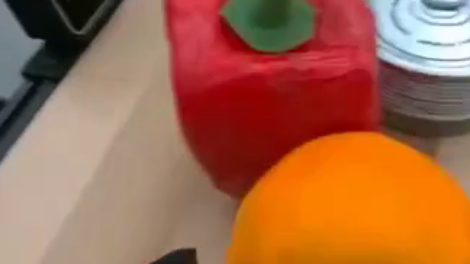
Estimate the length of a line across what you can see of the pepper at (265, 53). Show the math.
Physical size ≈ 6.3 cm
Endpoints: (174, 98), (366, 4)
Size in the image = √((366 - 174)² + (98 - 4)²) = 214 px
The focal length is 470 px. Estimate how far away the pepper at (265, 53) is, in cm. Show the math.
Distance from the camera = focal length × physical size / size in the image = 470 × 6.3 / 214 = 13.8 cm
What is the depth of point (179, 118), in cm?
14.1
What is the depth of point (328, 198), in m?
0.098
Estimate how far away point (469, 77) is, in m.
0.176
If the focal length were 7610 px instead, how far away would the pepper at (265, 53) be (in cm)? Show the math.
Distance from the camera = focal length × physical size / size in the image = 7610 × 6.3 / 214 = 224.0 cm
